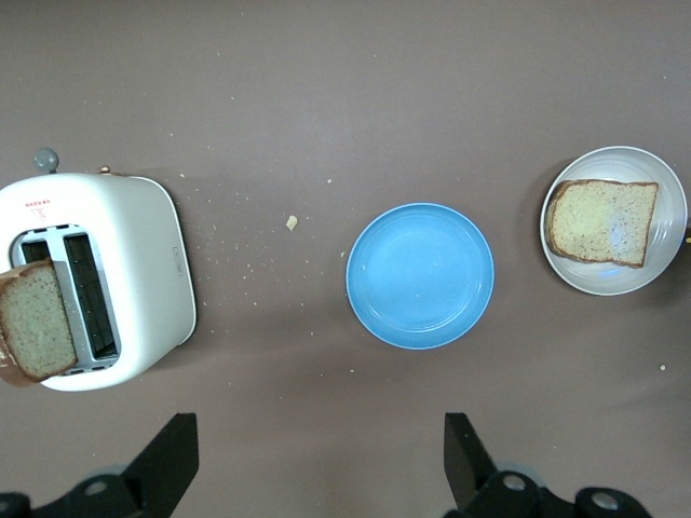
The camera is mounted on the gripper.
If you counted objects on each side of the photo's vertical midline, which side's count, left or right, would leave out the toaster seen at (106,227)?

Right.

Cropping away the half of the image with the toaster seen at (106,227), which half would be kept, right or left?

Right.

